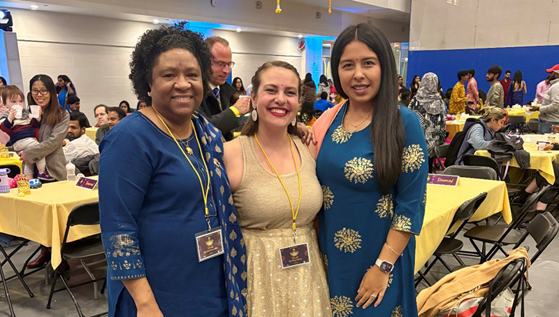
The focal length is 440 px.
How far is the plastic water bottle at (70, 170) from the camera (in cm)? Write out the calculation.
Edges: (70, 162), (71, 181)
Physical span ≈ 17.2 cm
Apparent span = √((71 - 70)² + (181 - 162)²) = 19 px
Depth = focal length · physical span / apparent span = 440 · 17.2 / 19 = 398.3 cm
